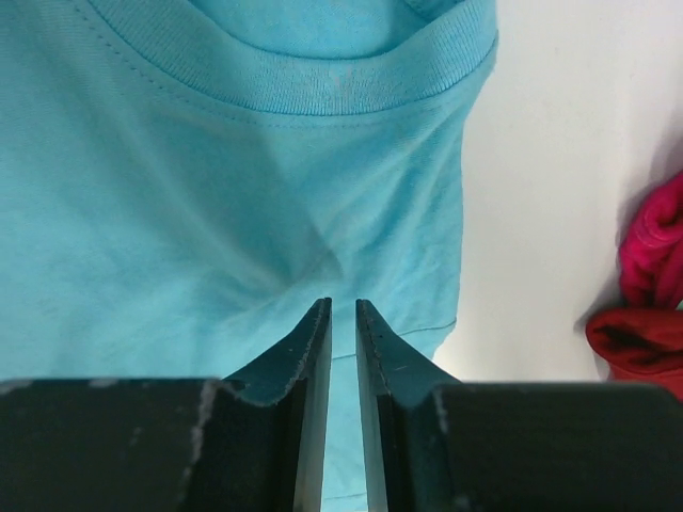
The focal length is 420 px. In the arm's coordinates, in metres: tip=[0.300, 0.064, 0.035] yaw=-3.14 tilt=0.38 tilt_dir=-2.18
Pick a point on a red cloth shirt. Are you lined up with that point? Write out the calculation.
Red cloth shirt: pixel (650, 321)
Spot straight below the gripper: (332, 279)
Offset right in the picture ≈ 0.161 m
Offset up in the picture ≈ -0.047 m
Picture right, in the arm's axes = (cos(yaw), sin(yaw)) = (cos(-3.14), sin(-3.14)) = (-1.000, -0.002)
Picture up, in the arm's axes = (-sin(yaw), cos(yaw)) = (0.002, -1.000)
Move = offset right × picture right + offset up × picture up = 0.161 × (-1.000, -0.002) + (-0.047) × (0.002, -1.000) = (-0.161, 0.047) m
Goal = tip + move = (0.300, 0.064) + (-0.161, 0.047) = (0.139, 0.111) m
Distance to move = √((-0.161)² + 0.047²) = 0.168 m
Lined up (within 0.02 m)? 0.168 ≥ 0.02, so no
